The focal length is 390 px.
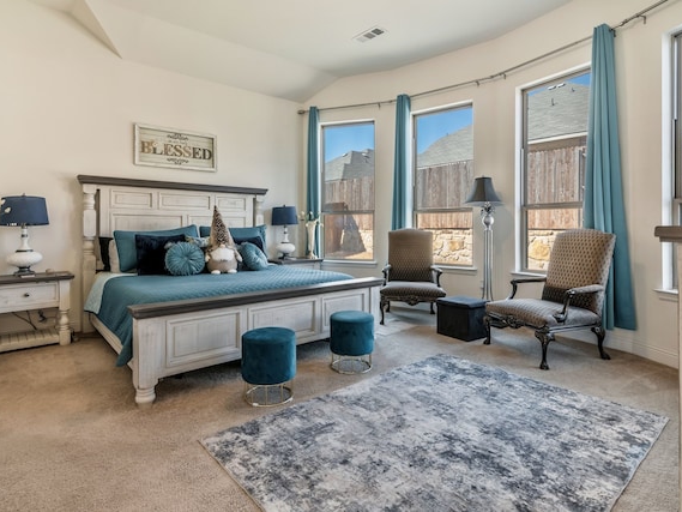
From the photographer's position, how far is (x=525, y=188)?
182 inches

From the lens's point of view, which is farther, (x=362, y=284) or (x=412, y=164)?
(x=412, y=164)

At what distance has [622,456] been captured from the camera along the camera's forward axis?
1.92 m

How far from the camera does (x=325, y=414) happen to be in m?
2.33

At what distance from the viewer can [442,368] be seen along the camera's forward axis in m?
3.14

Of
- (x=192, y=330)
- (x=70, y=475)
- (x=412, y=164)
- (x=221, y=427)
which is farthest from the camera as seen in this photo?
(x=412, y=164)

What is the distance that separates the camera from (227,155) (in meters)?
5.27

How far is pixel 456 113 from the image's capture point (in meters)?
5.21

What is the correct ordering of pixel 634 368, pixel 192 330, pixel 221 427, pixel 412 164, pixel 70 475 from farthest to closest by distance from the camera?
pixel 412 164
pixel 634 368
pixel 192 330
pixel 221 427
pixel 70 475

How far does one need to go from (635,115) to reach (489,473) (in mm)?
3398

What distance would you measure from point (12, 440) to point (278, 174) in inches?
176

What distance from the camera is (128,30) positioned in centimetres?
409

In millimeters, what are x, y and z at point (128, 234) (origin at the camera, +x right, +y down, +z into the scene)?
(-2217, -225, 3997)

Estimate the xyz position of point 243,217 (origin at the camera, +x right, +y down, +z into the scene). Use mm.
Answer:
(-1340, -527, 5305)

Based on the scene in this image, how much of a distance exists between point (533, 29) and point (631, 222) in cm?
237

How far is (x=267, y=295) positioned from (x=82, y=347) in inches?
83.2

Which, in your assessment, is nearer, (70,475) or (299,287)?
(70,475)

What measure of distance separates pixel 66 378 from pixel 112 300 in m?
0.65

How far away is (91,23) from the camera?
402 centimetres

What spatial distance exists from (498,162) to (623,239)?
1669 mm

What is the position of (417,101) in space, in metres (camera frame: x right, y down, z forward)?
(1.05, -2.13, 5.37)

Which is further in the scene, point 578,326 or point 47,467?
point 578,326

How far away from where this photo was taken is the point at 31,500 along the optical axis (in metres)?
1.56
